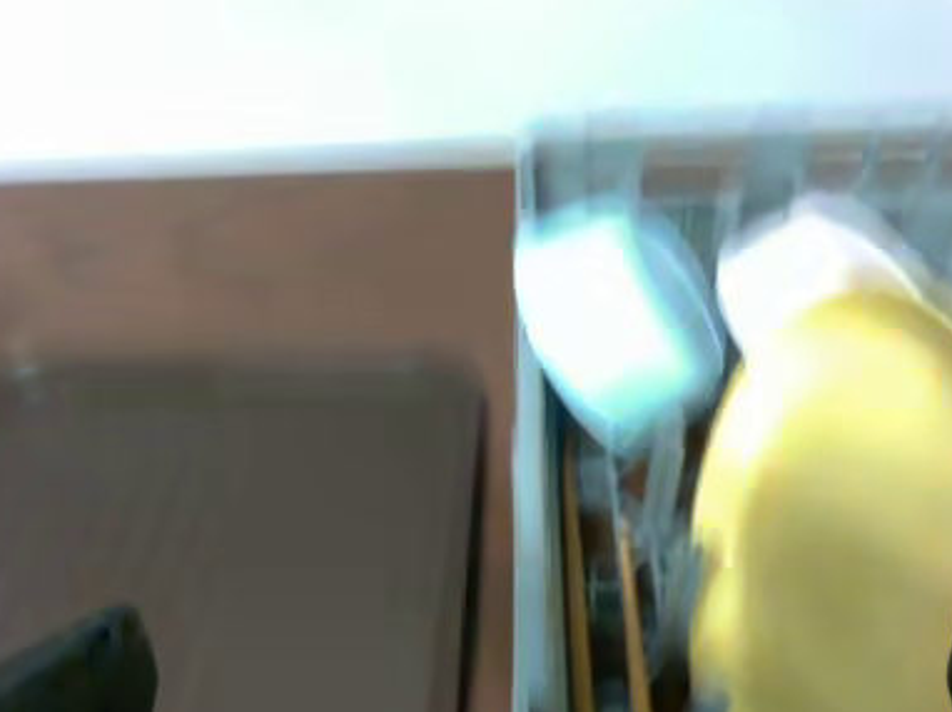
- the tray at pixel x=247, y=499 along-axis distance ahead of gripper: 27.5 cm
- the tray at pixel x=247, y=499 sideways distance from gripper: left: 14.8 cm
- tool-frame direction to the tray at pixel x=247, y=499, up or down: down
